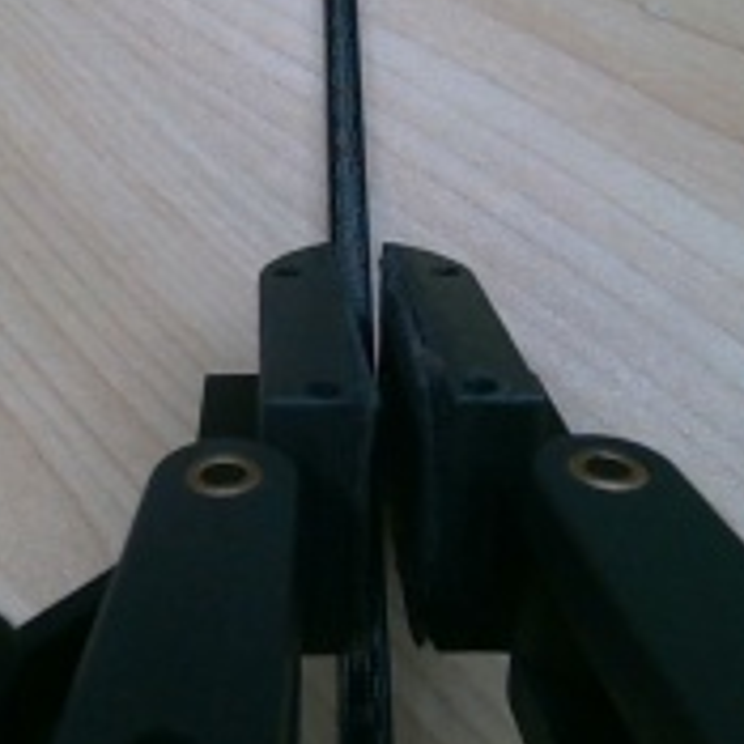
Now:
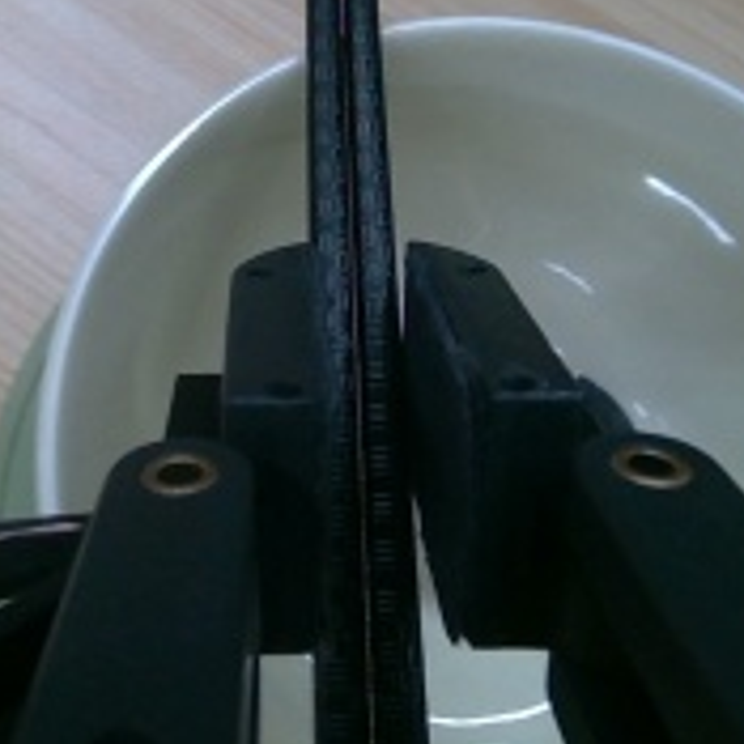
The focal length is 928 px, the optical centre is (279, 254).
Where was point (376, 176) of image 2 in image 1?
moved
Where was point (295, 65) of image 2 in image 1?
moved
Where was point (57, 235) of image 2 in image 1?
out of view
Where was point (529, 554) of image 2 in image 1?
on the gripper
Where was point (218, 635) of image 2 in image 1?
on the gripper
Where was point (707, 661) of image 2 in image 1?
on the gripper
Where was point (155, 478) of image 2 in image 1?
on the gripper
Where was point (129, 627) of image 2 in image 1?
on the gripper
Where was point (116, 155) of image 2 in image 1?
out of view
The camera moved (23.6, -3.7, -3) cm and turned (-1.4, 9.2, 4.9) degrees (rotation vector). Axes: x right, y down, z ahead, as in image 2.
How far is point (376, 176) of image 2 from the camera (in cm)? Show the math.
Match in image 1: it moved, so can't triangulate
Depth by eye ≈ 10.2 cm
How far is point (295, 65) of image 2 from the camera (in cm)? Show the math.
Match in image 1: it moved, so can't triangulate
Depth by eye ≈ 10.8 cm
